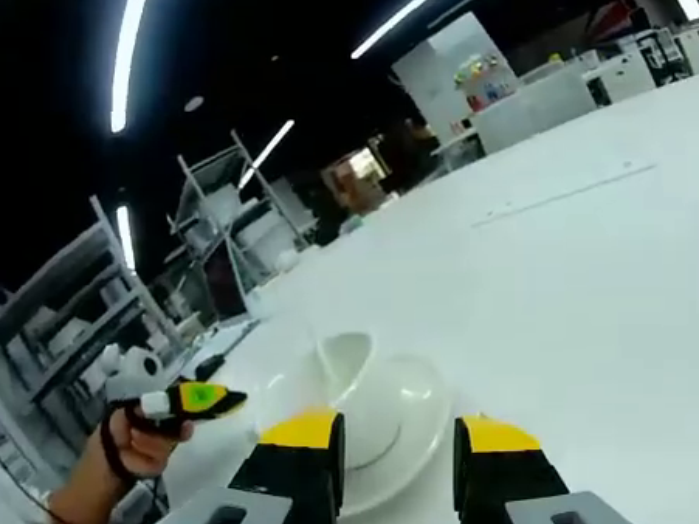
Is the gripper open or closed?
The gripper is open.
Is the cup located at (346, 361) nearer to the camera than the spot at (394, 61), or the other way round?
the cup located at (346, 361)
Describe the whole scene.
A gripper with yellow-tipped fingers is over a large white table, with a white cup and a white saucer or plate in front of it. On the left, a hand holds a yellow and black device. Shelving units and other work areas fill the background under a dark ceiling with long bright lights.
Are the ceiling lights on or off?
The ceiling lights are on.
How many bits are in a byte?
Eight bits
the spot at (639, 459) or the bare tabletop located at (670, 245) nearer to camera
the spot at (639, 459)
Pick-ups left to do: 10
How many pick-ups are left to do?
10 pick-ups
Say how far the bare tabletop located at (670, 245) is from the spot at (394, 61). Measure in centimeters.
approximately 596.7 cm
